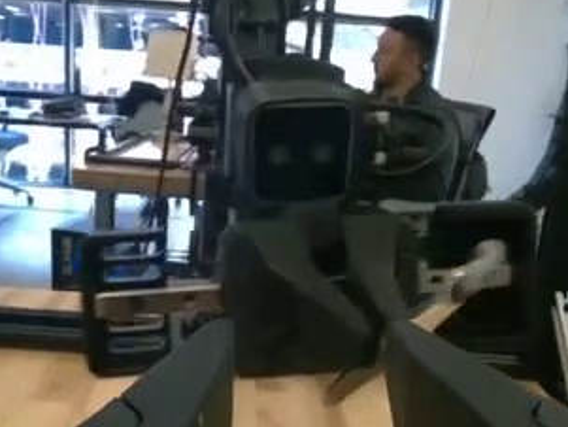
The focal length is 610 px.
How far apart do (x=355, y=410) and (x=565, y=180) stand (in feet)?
1.058

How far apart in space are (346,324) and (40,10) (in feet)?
14.175

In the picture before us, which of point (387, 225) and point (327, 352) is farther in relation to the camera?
point (387, 225)

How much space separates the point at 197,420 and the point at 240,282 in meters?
0.144

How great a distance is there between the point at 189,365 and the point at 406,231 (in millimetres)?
182

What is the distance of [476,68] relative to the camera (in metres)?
3.971

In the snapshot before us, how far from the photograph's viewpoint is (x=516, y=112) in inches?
158.53

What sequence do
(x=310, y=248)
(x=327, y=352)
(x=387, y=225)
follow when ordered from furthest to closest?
1. (x=387, y=225)
2. (x=310, y=248)
3. (x=327, y=352)

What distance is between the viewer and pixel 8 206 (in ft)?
14.252

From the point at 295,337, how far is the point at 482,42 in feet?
13.478

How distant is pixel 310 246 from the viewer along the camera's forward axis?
0.224 meters

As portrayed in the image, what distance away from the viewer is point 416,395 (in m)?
0.091

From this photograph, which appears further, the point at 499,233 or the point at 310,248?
the point at 499,233

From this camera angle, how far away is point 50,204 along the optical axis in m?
4.299

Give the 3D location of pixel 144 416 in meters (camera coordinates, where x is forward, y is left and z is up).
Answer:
(0.068, 0.016, -0.023)

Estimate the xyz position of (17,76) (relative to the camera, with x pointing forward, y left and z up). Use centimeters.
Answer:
(399.4, 175.2, 89.9)

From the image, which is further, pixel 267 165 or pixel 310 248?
pixel 267 165

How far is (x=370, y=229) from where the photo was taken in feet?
0.793

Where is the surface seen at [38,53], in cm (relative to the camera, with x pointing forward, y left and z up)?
(399.1, 160.9, 104.3)

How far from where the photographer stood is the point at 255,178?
260 mm

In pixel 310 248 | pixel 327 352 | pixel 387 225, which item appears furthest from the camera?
pixel 387 225

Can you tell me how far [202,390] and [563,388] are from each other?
0.679 metres

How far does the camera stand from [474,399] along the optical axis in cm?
7.5
